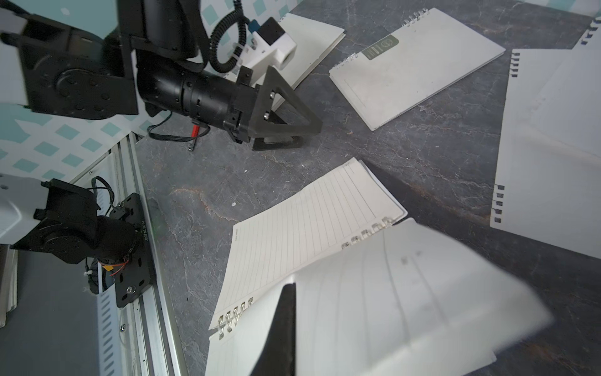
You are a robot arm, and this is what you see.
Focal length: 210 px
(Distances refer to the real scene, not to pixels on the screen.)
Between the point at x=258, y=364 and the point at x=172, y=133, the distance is 22.0 inches.
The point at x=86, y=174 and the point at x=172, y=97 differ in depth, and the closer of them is the point at x=172, y=97.
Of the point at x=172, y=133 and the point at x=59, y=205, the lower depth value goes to the point at x=59, y=205.
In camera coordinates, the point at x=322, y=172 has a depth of 13.0 inches.
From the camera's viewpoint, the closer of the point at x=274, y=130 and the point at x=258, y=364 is the point at x=258, y=364.
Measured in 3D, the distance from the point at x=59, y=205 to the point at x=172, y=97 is 8.6 inches.
